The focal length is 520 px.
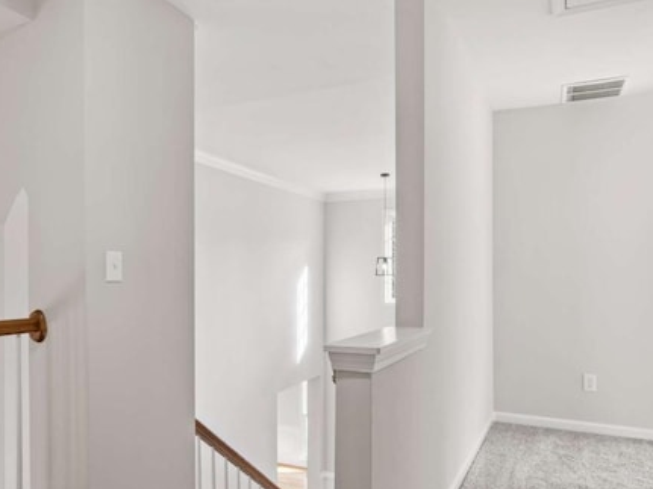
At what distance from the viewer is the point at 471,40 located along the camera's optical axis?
9.37 ft

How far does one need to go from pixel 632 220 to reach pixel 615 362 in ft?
3.26

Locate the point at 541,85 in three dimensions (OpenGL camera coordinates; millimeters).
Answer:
(1403, 1031, -3465)

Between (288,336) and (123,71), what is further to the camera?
(288,336)

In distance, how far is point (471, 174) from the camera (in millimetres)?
3148

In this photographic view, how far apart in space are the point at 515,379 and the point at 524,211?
4.13ft

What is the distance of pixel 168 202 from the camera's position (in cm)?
232

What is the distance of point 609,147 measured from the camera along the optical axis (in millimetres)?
3692

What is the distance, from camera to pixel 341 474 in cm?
154

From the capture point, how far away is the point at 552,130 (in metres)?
3.86

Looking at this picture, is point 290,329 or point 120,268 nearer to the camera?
point 120,268

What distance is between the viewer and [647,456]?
311 cm

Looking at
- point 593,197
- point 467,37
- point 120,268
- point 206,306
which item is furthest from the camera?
point 206,306

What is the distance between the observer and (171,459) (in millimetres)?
2238

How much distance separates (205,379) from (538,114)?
12.7 ft

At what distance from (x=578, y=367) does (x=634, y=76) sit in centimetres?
196

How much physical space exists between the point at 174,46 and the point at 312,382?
6.13 meters

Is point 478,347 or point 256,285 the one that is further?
point 256,285

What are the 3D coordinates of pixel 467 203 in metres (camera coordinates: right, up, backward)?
(0.80, 0.23, -2.97)

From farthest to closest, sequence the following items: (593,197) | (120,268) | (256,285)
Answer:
(256,285) > (593,197) > (120,268)

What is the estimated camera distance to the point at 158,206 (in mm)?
2255

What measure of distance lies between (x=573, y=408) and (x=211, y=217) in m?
3.80

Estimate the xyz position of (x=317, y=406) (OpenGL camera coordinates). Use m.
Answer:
(-0.13, -2.36, -7.47)
